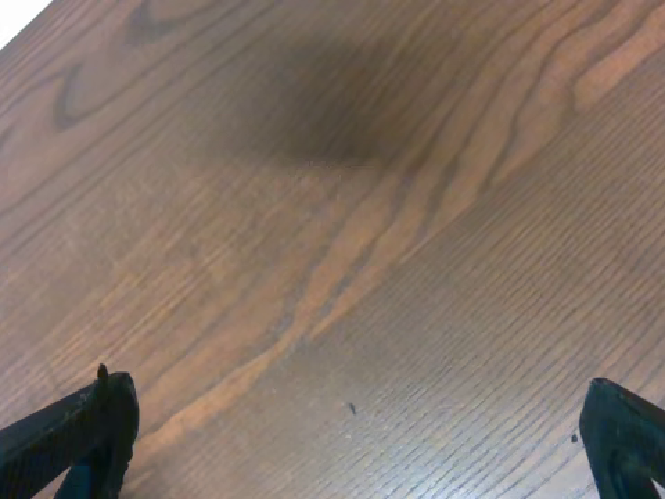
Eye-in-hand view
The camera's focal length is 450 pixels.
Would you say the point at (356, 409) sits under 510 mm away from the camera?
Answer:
yes
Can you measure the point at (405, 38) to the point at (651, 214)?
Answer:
Roughly 190 mm in a straight line.
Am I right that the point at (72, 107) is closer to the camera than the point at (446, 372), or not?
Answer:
no
